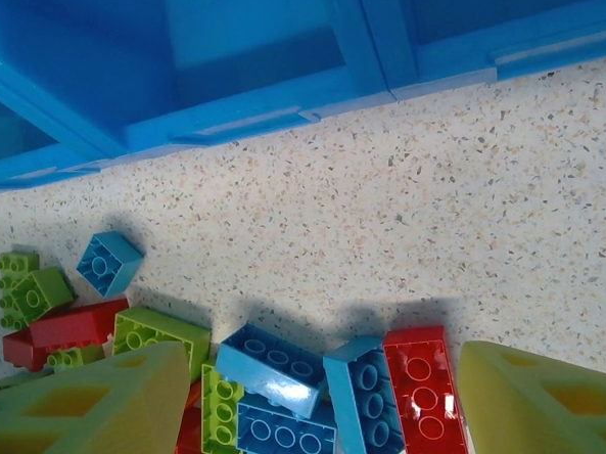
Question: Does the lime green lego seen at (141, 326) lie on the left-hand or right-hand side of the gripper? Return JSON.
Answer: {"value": "left"}

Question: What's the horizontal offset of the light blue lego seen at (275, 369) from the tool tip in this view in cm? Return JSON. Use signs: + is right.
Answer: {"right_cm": -2.5}

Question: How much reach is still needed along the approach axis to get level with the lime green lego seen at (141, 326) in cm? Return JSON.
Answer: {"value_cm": 14.3}

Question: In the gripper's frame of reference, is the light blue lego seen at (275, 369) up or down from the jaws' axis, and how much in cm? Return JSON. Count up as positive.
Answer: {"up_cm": -10.6}

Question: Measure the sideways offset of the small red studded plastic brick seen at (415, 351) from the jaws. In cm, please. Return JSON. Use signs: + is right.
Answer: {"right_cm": 5.0}

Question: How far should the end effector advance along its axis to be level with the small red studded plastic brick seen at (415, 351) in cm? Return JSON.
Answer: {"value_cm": 8.7}

